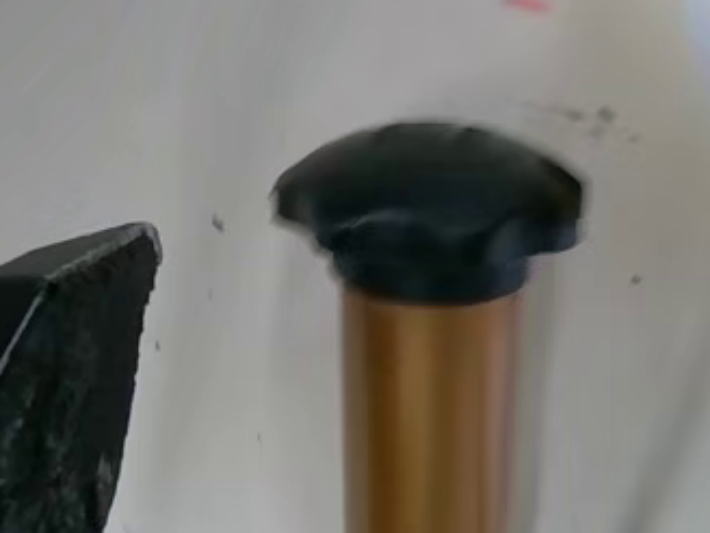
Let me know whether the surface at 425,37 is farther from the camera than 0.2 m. Nope.
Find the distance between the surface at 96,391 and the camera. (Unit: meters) 0.083 m, roughly.
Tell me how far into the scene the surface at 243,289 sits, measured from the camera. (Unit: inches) The camera is 6.4 in from the surface at 243,289.
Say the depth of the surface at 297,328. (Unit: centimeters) I'd say 16.7 cm.
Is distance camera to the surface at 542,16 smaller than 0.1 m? Nope.
